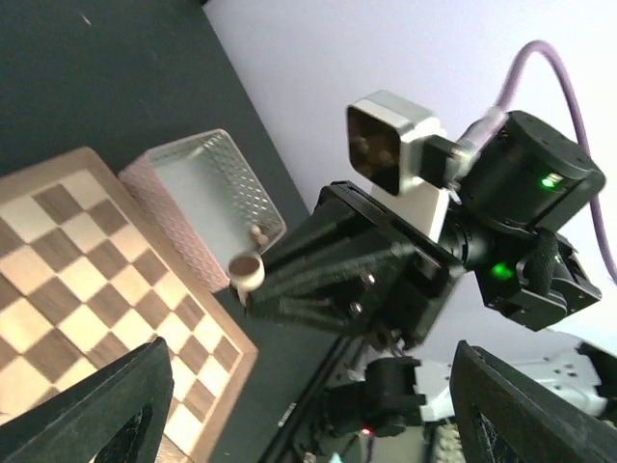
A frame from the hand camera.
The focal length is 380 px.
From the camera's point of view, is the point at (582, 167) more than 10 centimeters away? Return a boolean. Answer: true
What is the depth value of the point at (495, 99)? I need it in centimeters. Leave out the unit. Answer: 63.4
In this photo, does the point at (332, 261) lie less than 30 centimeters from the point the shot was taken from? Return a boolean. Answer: true
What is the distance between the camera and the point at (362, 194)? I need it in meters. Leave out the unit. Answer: 0.236
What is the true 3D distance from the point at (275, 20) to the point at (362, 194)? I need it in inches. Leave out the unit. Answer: 25.3
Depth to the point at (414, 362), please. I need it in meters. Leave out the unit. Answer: 0.482
